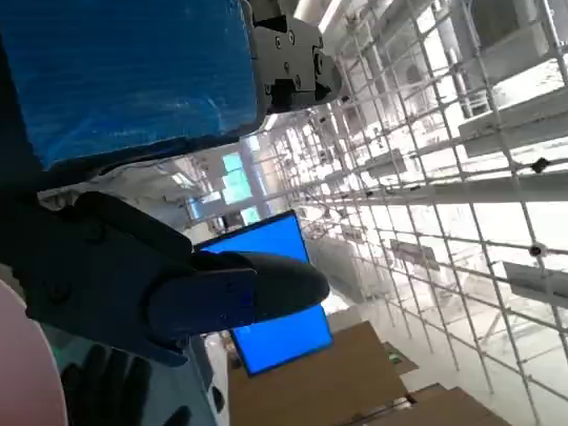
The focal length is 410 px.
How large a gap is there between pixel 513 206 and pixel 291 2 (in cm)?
371.3

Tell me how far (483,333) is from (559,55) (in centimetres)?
281.0

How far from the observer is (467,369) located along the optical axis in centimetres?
440.1

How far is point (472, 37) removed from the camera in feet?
9.836

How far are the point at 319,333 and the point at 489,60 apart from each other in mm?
2504

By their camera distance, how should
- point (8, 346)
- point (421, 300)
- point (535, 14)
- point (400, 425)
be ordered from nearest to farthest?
point (8, 346), point (535, 14), point (400, 425), point (421, 300)

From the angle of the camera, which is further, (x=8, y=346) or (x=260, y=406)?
(x=260, y=406)

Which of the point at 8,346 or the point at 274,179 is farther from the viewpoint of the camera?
the point at 274,179

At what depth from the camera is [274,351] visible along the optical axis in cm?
143.3

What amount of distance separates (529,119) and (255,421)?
10.203ft

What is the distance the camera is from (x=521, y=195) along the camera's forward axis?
3.037m

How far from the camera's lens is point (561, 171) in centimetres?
267.7

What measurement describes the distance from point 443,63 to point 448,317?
109.49 inches

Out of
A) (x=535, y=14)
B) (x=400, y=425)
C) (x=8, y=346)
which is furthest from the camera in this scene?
(x=400, y=425)

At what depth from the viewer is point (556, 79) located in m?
2.536

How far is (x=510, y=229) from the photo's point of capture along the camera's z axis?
342.5cm

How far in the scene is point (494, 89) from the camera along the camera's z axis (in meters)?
3.031

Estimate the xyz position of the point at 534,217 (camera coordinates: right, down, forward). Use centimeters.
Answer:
(186.1, 3.1, 312.7)

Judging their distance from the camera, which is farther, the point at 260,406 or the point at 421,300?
the point at 421,300

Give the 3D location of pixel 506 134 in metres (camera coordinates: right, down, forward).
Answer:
(1.602, -0.570, 3.023)

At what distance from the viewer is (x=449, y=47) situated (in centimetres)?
332.3

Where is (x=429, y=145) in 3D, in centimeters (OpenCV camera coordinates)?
(139.6, -64.8, 401.5)

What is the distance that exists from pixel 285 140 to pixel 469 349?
360.2 cm
